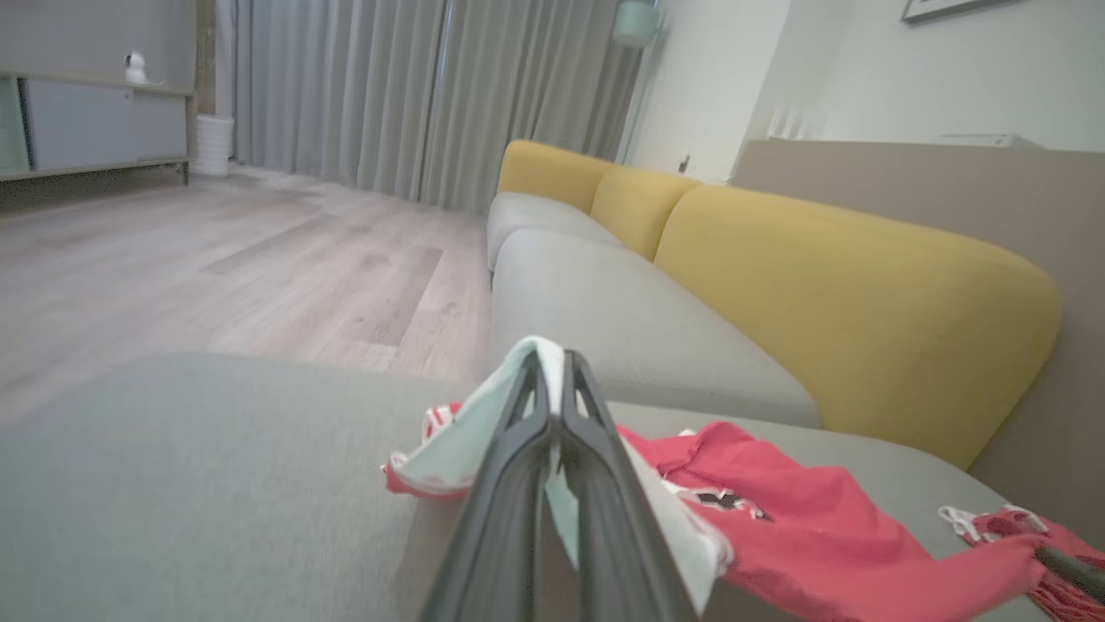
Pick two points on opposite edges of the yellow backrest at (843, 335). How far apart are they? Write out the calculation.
Physical size ~ 41.3 cm
Edges: (820, 416), (878, 217)
Size in pixels = sqrt((878 - 820)**2 + (416 - 217)**2) = 207 px
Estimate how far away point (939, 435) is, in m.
0.716
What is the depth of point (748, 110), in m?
1.770
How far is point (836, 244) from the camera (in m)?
0.849
